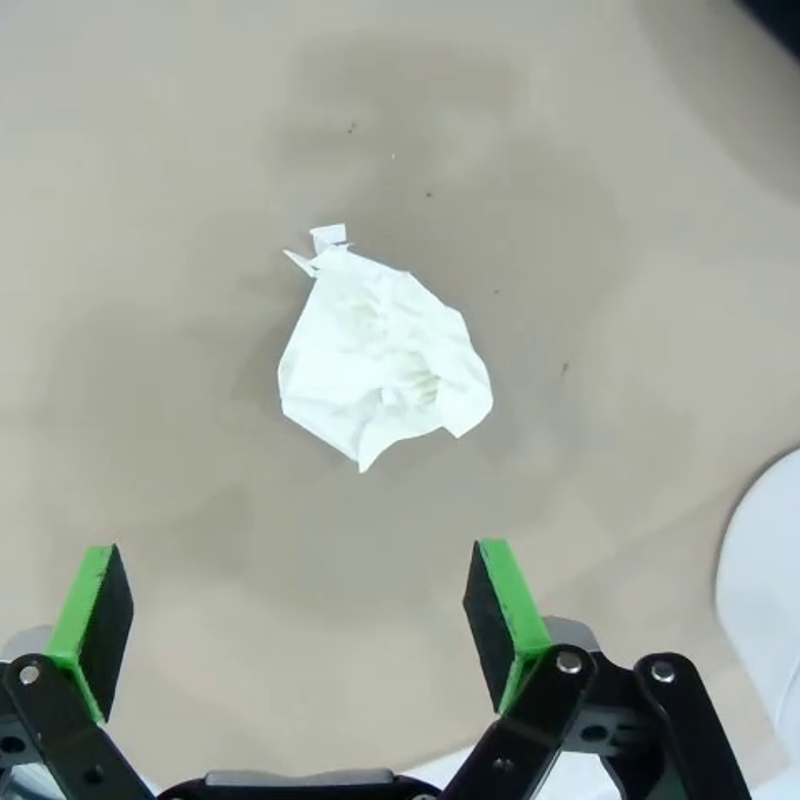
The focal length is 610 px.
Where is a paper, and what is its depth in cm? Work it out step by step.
Position in the image: (380, 367)
Opposite edges: (312, 433), (421, 285)
Apparent size = sqrt((421 - 312)**2 + (433 - 285)**2) = 184 px
Physical size ~ 7.0 cm
Distance = focal length * physical size / apparent size = 610 * 7.0 / 184 = 23.2 cm
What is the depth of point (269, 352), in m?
0.241
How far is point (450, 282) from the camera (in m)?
0.225
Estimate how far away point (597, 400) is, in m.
0.241
